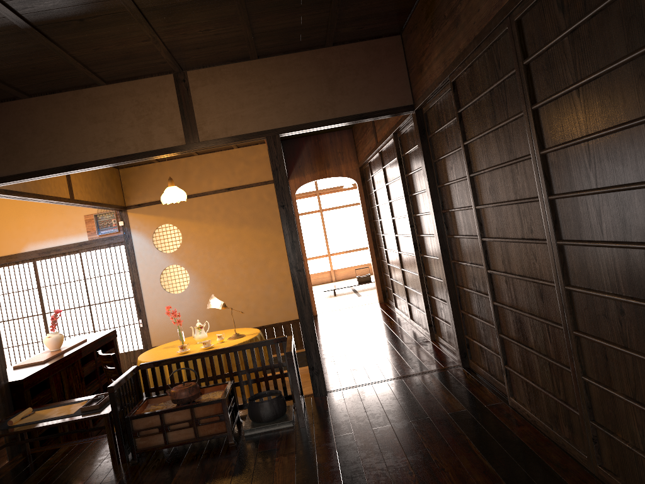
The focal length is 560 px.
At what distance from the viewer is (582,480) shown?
2.36 meters

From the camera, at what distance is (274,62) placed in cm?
424

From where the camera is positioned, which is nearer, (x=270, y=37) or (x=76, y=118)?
(x=270, y=37)

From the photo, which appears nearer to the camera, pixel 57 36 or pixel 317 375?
pixel 57 36

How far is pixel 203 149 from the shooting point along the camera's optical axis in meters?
4.28

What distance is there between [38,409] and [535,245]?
3.55 metres

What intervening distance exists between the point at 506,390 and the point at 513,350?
0.34 metres

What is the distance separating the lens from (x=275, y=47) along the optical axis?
4.08m

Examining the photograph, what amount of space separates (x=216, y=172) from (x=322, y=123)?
4.12 metres

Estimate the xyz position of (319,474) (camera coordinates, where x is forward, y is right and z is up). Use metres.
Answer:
(2.89, -0.01, -1.28)

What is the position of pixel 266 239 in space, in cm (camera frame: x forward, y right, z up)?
(810, -81, -20)

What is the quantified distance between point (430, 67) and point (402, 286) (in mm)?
3277

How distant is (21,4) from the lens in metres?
2.75

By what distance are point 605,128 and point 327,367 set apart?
144 inches

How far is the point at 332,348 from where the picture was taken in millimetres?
5780

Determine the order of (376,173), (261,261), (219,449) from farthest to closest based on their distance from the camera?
(261,261) > (376,173) > (219,449)

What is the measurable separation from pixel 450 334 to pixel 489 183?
82.2 inches

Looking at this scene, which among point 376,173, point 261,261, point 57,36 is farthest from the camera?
point 261,261

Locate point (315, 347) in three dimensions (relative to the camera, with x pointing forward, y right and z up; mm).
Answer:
(4225, -50, -921)

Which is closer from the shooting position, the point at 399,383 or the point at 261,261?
the point at 399,383

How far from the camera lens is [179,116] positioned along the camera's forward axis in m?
4.20

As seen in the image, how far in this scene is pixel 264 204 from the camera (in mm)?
8098

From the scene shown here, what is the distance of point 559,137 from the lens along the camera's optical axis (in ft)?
7.20
